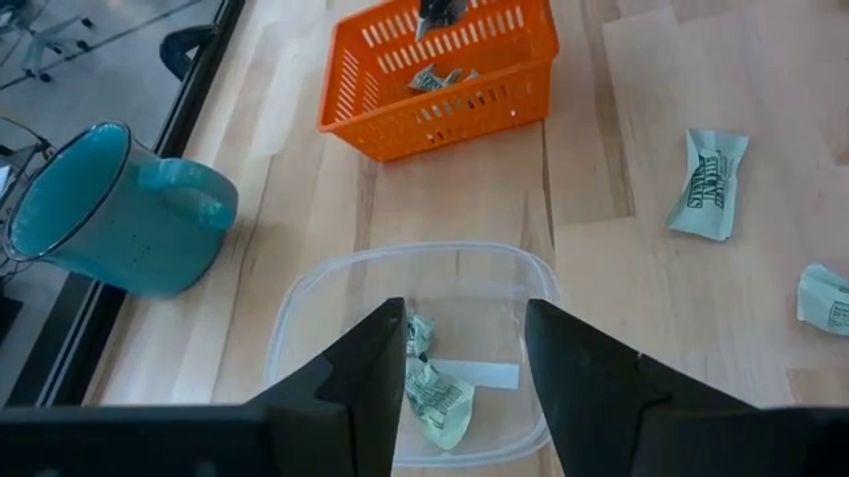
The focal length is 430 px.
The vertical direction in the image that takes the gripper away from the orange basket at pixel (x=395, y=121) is down.
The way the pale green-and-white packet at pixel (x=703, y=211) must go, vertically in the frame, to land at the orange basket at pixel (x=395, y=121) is up.
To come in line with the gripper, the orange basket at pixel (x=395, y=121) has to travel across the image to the right.
